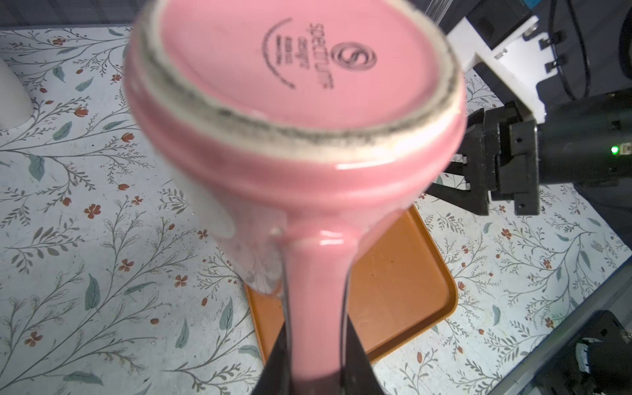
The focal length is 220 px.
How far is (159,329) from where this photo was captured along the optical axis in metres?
0.235

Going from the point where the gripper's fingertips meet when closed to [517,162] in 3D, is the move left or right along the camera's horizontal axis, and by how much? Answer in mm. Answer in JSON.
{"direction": "right", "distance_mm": 138}

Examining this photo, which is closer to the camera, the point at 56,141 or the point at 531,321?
the point at 56,141

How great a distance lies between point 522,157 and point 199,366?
1.085ft

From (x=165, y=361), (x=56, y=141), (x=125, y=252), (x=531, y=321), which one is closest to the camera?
(x=165, y=361)

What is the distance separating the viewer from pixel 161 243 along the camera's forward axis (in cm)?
26.8

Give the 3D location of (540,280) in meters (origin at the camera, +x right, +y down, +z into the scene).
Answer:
(0.365, 0.125, 0.360)

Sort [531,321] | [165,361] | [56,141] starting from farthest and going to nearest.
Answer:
[531,321] → [56,141] → [165,361]

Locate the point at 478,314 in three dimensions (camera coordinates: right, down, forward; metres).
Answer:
(0.230, 0.155, 0.315)

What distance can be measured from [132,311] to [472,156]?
0.352 meters

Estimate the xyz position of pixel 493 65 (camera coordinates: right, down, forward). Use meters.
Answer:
(0.129, -0.090, 0.161)

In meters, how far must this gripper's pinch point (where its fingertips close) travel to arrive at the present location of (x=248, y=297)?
0.187

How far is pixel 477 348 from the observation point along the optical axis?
0.296 meters

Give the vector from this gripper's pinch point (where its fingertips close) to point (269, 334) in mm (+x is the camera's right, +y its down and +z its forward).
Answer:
(-53, 93, 156)

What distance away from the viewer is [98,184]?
280 millimetres

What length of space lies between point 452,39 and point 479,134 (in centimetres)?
7.3

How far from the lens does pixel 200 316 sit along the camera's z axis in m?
0.246

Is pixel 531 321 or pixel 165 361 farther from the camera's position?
pixel 531 321

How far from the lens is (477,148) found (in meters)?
0.164

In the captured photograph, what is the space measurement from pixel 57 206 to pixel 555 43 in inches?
19.47

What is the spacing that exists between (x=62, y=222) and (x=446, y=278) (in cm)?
49.1

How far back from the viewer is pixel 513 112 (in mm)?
167

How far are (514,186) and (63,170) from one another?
1.556 feet

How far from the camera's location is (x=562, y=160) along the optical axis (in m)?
0.151

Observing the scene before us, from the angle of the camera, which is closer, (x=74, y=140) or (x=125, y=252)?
(x=125, y=252)

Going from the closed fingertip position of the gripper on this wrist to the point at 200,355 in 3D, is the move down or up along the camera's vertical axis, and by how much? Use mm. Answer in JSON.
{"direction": "down", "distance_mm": 105}

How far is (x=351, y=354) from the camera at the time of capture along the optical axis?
2.42 inches
